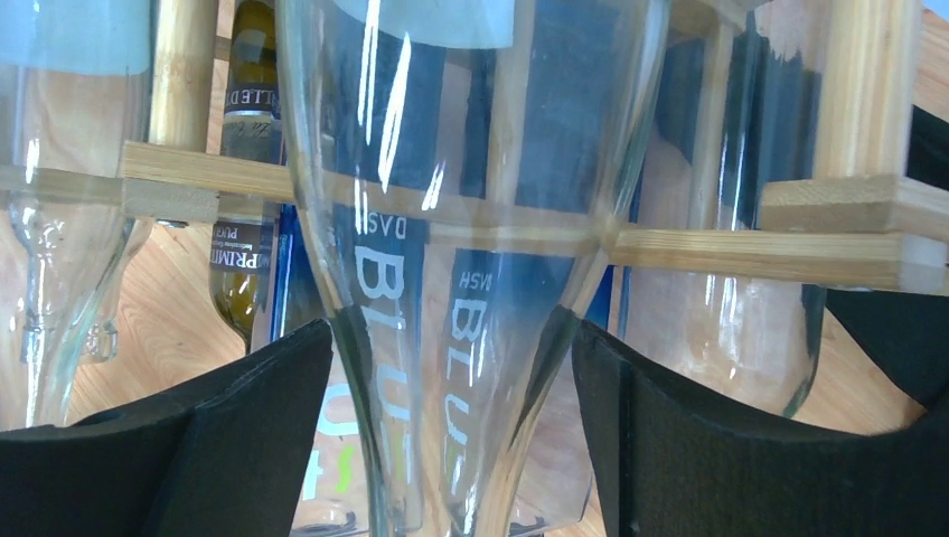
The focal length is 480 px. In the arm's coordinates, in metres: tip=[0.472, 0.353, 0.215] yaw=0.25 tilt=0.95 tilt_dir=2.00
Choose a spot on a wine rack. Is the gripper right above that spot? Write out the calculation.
Wine rack: pixel (855, 223)
Where the gripper would land: (450, 328)
Offset right in the picture: about 0.083 m
Offset up in the picture: about 0.021 m
Picture right, in the arm's axes = (cos(yaw), sin(yaw)) = (cos(0.25), sin(0.25)) = (0.969, 0.247)
Picture up, in the arm's axes = (-sin(yaw), cos(yaw)) = (-0.247, 0.969)
Move = offset right * picture right + offset up * picture up = 0.083 * (0.969, 0.247) + 0.021 * (-0.247, 0.969) = (0.075, 0.041) m
Target = tip + move = (0.472, 0.353) + (0.075, 0.041) = (0.547, 0.394) m
Distance to move = sqrt(0.075^2 + 0.041^2) = 0.085 m
Lined up (within 0.02 m)? 0.085 >= 0.02, so no
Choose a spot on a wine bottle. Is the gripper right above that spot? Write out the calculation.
Wine bottle: pixel (242, 243)
Where the gripper would land: (450, 328)
Offset right in the picture: about -0.133 m
Offset up in the picture: about 0.036 m
Picture right, in the arm's axes = (cos(yaw), sin(yaw)) = (cos(0.25), sin(0.25)) = (0.969, 0.247)
Picture up, in the arm's axes = (-sin(yaw), cos(yaw)) = (-0.247, 0.969)
Move = offset right * picture right + offset up * picture up = -0.133 * (0.969, 0.247) + 0.036 * (-0.247, 0.969) = (-0.138, 0.002) m
Target = tip + move = (0.472, 0.353) + (-0.138, 0.002) = (0.334, 0.355) m
Distance to move = sqrt((-0.138)^2 + 0.002^2) = 0.138 m
Lined up (within 0.02 m)? 0.138 >= 0.02, so no
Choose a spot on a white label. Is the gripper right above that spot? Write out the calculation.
White label: pixel (71, 36)
Where the gripper would land: (450, 328)
Offset right in the picture: about -0.106 m
Offset up in the picture: about 0.086 m
Picture right, in the arm's axes = (cos(yaw), sin(yaw)) = (cos(0.25), sin(0.25)) = (0.969, 0.247)
Picture up, in the arm's axes = (-sin(yaw), cos(yaw)) = (-0.247, 0.969)
Move = offset right * picture right + offset up * picture up = -0.106 * (0.969, 0.247) + 0.086 * (-0.247, 0.969) = (-0.124, 0.057) m
Target = tip + move = (0.472, 0.353) + (-0.124, 0.057) = (0.348, 0.410) m
Distance to move = sqrt((-0.124)^2 + 0.057^2) = 0.136 m
Lined up (within 0.02 m)? 0.136 >= 0.02, so no
